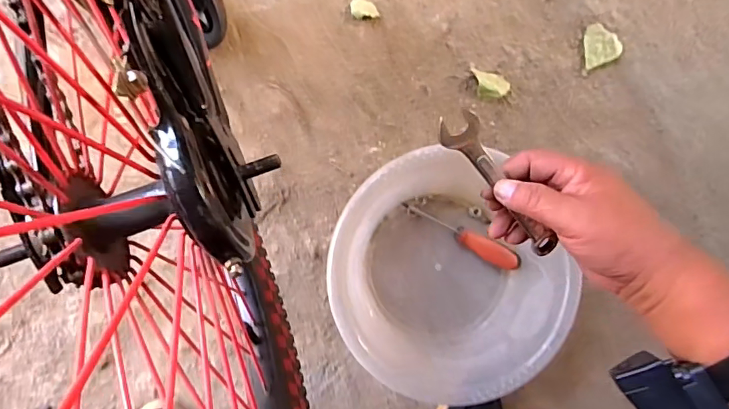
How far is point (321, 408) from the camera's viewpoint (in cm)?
70.6

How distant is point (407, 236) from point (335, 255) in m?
0.157

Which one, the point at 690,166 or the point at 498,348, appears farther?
the point at 690,166

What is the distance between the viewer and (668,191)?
0.795 metres

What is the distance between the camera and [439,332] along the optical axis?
0.732 m

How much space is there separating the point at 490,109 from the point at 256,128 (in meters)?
0.371

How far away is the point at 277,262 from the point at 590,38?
641 mm

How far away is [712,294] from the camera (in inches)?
10.91

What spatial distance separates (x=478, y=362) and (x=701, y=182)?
502 mm

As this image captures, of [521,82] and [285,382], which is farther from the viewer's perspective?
[521,82]

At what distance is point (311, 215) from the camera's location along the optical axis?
0.723 meters

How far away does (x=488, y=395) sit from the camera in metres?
0.615

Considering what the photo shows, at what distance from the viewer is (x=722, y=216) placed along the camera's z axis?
786 millimetres

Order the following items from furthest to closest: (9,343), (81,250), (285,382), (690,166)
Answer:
(690,166) > (9,343) > (285,382) > (81,250)

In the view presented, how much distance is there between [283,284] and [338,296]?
0.120 m

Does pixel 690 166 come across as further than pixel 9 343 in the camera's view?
Yes

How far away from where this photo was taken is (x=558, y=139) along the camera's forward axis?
79.2 centimetres

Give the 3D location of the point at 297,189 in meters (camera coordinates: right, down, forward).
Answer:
(-0.103, -0.022, 0.722)

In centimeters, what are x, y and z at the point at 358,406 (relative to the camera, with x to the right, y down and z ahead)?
(-0.9, 31.4, 71.6)

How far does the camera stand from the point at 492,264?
29.38 inches

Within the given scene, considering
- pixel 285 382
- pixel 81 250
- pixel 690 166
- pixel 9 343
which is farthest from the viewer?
pixel 690 166

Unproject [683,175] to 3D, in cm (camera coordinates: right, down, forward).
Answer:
(54.4, -4.8, 80.1)

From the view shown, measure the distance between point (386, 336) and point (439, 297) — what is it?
4.63 inches
